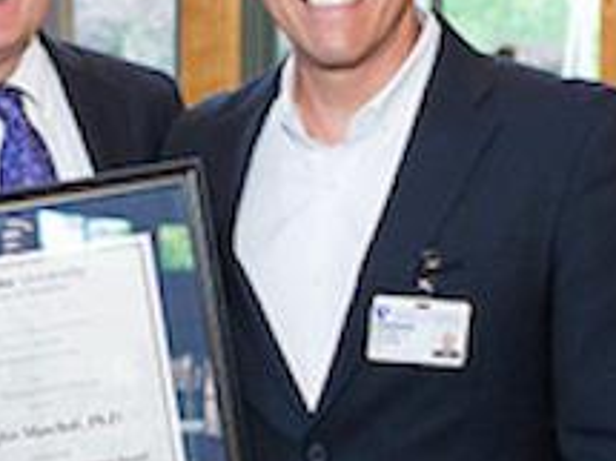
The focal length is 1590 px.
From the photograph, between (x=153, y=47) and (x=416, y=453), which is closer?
(x=416, y=453)

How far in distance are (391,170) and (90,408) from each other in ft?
1.18

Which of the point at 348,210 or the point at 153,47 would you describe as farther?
the point at 153,47

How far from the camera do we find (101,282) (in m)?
1.43

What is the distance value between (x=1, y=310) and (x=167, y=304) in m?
0.15

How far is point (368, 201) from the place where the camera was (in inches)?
59.2

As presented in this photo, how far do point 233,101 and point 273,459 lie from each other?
0.42 m

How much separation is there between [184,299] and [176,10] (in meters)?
3.45

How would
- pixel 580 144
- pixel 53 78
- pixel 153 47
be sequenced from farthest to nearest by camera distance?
1. pixel 153 47
2. pixel 53 78
3. pixel 580 144

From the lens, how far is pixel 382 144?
153 centimetres

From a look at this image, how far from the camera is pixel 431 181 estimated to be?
144cm

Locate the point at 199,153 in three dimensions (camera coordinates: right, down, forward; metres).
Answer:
(-0.11, -0.08, 1.65)

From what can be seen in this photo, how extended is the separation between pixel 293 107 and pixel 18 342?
0.38 metres

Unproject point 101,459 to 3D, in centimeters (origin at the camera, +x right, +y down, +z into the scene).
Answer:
(-19, 21, 144)

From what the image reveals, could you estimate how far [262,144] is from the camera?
160cm

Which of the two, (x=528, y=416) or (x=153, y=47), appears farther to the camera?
(x=153, y=47)

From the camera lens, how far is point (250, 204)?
1561mm

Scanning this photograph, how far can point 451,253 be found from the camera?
1.42 metres

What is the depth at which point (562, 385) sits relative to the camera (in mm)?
1391

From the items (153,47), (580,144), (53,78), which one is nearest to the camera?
(580,144)

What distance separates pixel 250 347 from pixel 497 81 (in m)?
0.34

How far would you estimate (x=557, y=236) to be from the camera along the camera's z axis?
1.39 metres

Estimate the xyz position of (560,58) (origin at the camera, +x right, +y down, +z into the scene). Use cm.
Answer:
(72, -49, 462)
